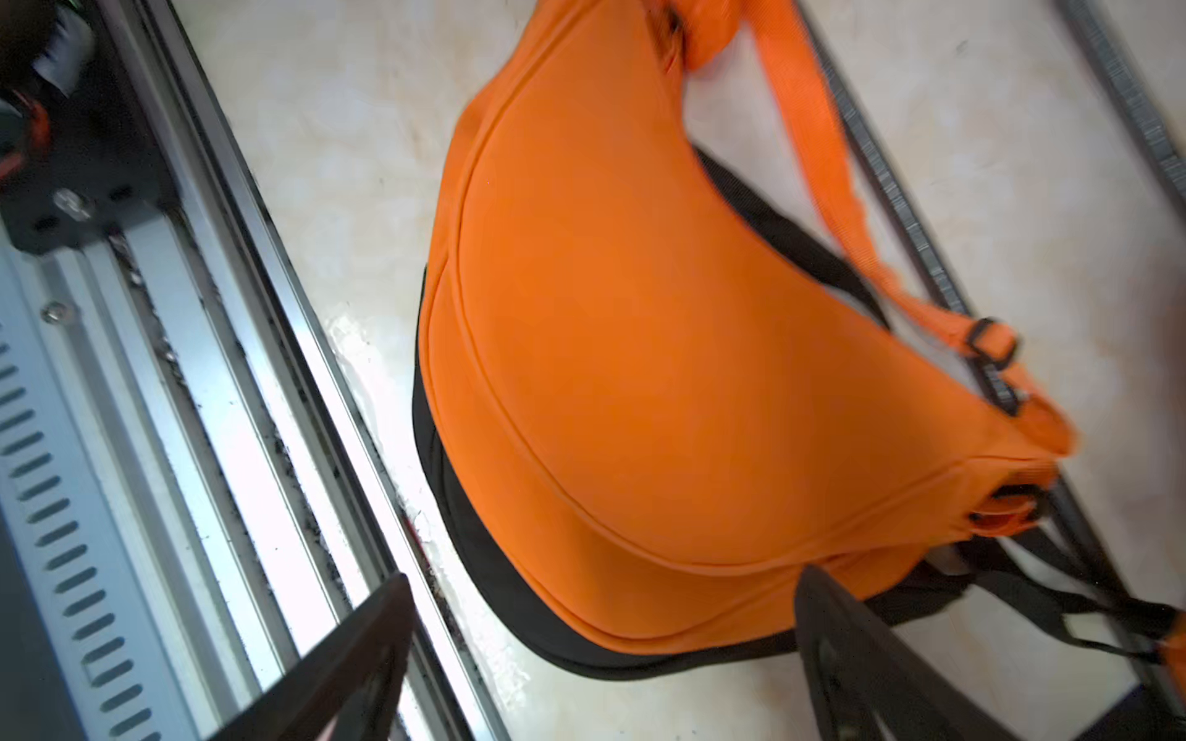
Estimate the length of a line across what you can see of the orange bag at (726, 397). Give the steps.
Real size ≈ 28.8 cm
Opposite edges: (505, 67), (860, 597)
Size in pixels = √((860 - 505)² + (597 - 67)²) = 638 px
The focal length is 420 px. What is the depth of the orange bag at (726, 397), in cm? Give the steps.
Depth = focal length · real size / size in pixels = 420 · 28.8 / 638 = 19.0 cm
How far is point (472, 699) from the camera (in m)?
0.20
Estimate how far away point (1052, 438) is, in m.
0.20
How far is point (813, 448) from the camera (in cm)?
19.0
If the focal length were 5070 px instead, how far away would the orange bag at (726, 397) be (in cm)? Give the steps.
Depth = focal length · real size / size in pixels = 5070 · 28.8 / 638 = 228.9 cm
